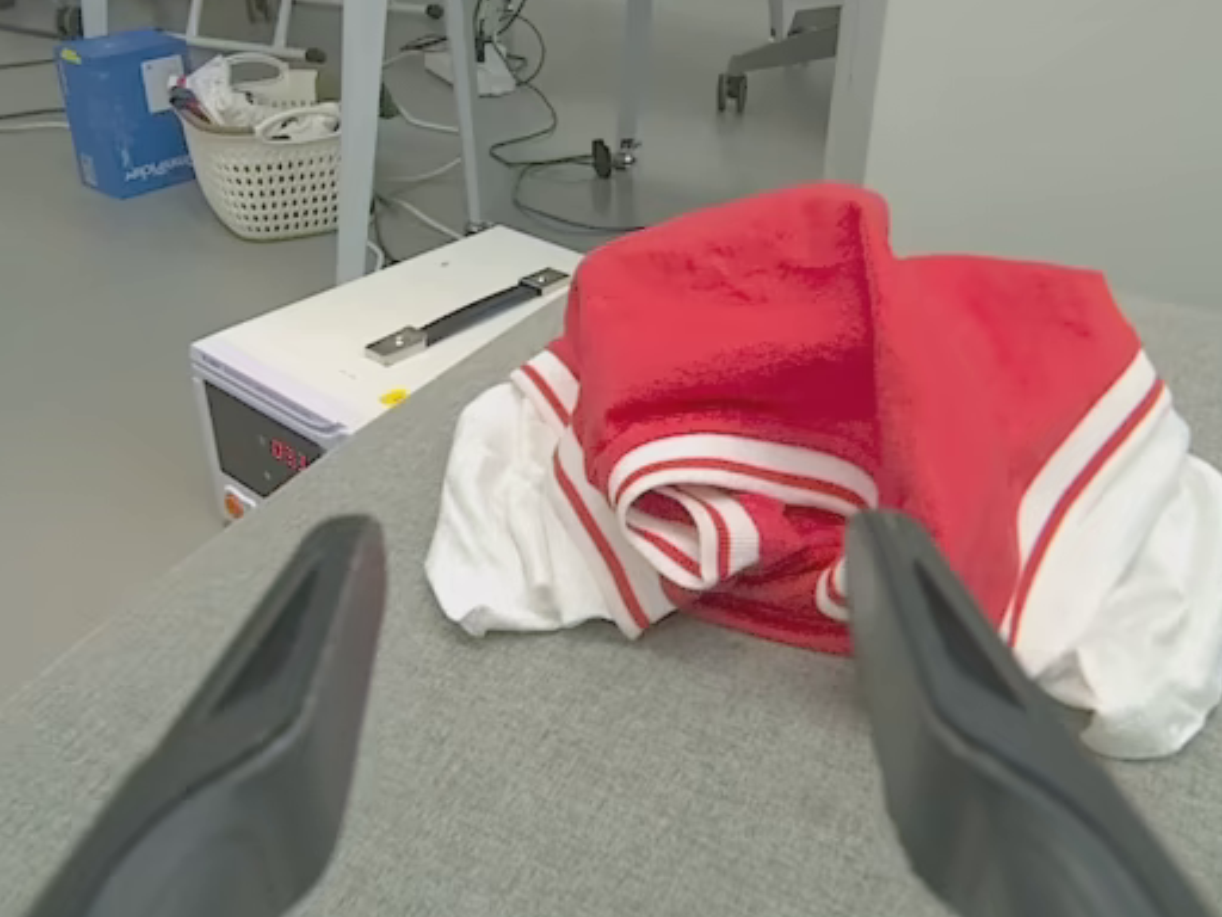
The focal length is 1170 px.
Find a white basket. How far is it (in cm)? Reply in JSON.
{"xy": [266, 175], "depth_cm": 144.5}
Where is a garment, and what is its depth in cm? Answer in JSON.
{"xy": [786, 378], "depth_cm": 29.6}
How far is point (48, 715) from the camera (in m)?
0.316
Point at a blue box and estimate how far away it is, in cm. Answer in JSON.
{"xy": [118, 68], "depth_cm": 154.9}
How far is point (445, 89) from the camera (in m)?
2.075
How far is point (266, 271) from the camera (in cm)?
142.8
